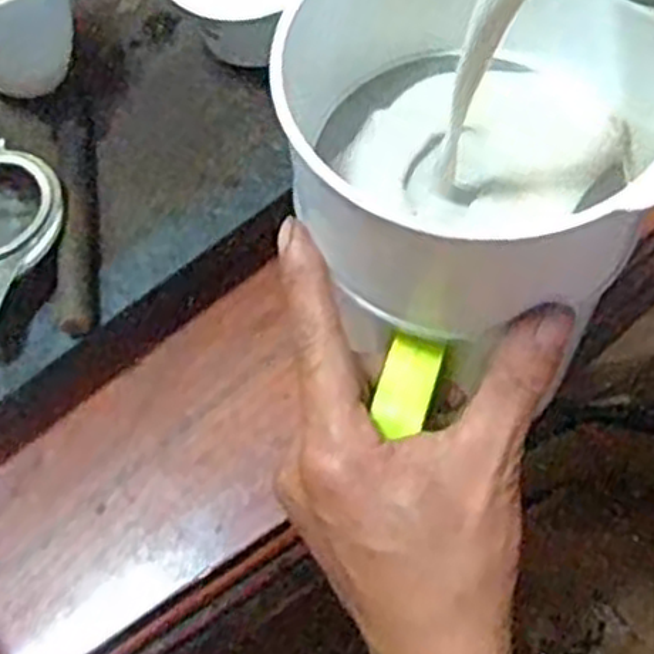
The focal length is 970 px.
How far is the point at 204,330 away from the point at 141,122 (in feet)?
0.417

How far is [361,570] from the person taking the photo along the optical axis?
0.339m

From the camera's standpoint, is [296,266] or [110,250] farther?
[110,250]

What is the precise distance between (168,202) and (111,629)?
206mm

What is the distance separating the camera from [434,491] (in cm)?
33.3

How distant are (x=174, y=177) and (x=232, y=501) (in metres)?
0.172

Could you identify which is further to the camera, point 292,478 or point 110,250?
point 110,250

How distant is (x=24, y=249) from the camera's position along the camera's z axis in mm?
471

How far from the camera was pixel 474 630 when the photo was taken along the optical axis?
33.1cm

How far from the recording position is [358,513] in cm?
33.1

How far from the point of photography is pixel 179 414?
19.57 inches

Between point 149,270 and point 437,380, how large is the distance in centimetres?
17.8

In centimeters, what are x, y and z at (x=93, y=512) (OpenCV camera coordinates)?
(-11.1, 8.6, 47.6)

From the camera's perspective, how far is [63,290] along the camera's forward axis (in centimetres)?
46.0

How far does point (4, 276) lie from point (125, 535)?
13.4cm

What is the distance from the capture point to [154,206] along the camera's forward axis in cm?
50.7

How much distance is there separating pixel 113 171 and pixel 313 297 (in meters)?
0.224

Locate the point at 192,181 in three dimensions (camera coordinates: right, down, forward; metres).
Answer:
(-0.071, -0.079, 0.513)

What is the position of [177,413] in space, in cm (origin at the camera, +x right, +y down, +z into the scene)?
(-7.5, 4.2, 49.7)

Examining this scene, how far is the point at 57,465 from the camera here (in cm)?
48.5
